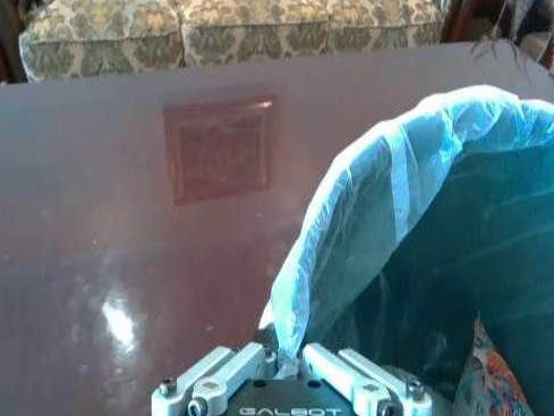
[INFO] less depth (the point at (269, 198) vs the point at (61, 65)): point at (269, 198)
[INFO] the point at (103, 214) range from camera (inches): 24.4
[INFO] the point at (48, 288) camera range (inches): 20.3
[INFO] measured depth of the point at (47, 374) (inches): 17.3
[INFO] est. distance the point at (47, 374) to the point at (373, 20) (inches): 54.2
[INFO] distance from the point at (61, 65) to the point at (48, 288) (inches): 34.4
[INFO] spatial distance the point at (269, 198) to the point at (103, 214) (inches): 11.4
